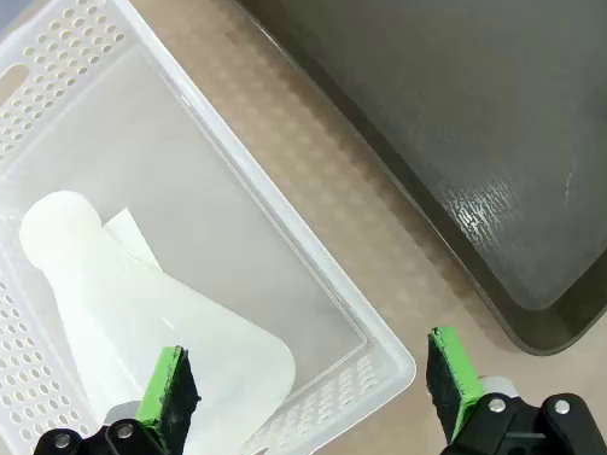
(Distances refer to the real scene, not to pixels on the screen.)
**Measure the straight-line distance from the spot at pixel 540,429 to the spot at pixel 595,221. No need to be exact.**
approximately 20 cm

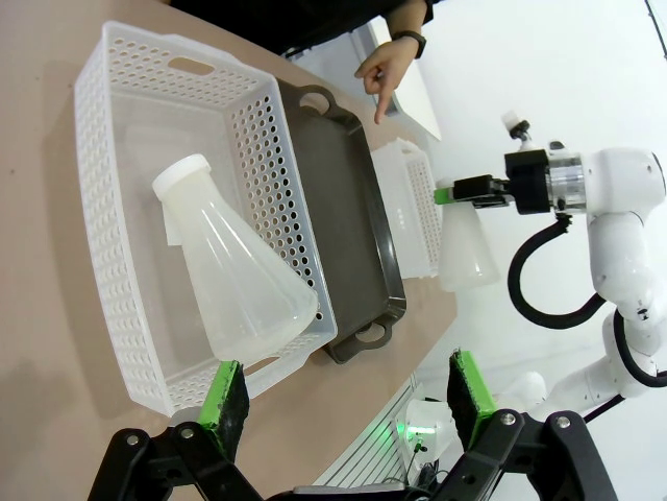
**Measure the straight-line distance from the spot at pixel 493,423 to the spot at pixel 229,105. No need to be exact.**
approximately 41 cm

